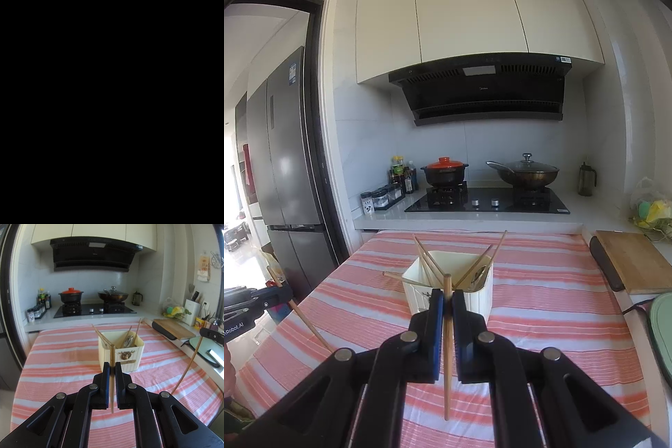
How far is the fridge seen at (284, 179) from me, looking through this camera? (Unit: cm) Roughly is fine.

approx. 96 cm

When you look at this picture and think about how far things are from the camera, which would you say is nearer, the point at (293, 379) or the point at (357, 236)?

the point at (293, 379)

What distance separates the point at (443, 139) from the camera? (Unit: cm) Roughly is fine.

approx. 129 cm

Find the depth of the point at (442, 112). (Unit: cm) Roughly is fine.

approx. 114 cm

